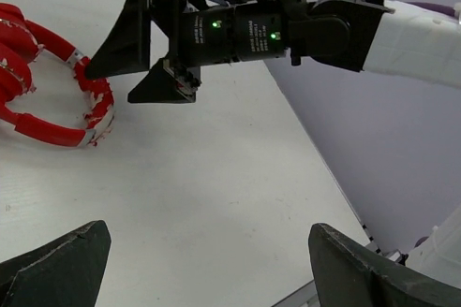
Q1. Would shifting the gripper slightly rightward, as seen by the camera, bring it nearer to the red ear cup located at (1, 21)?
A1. no

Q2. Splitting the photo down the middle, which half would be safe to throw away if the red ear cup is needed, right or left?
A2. right

